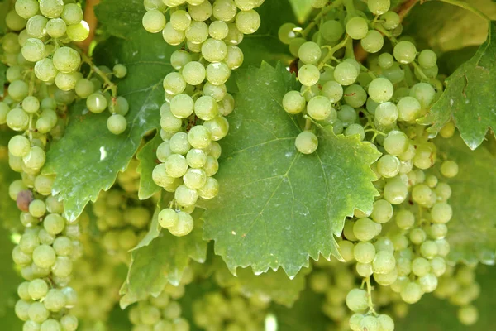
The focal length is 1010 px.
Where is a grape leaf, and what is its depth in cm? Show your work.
Position in the image: (283, 183)
Opposite edges: (279, 64), (289, 275)
Span in the image = √((289 − 279)² + (275 − 64)²) = 211 px
Physical span ≈ 12.7 cm
Distance from the camera = focal length × physical span / span in the image = 1010 × 12.7 / 211 = 60.8 cm
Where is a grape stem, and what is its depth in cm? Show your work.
Position in the image: (101, 74)
Opposite edges: (81, 52), (116, 95)
Span in the image = √((116 − 81)² + (95 − 52)²) = 55 px
Physical span ≈ 3.5 cm
Distance from the camera = focal length × physical span / span in the image = 1010 × 3.5 / 55 = 64.3 cm
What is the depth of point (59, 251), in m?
0.617
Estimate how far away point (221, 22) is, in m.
0.563
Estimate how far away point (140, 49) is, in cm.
65.9
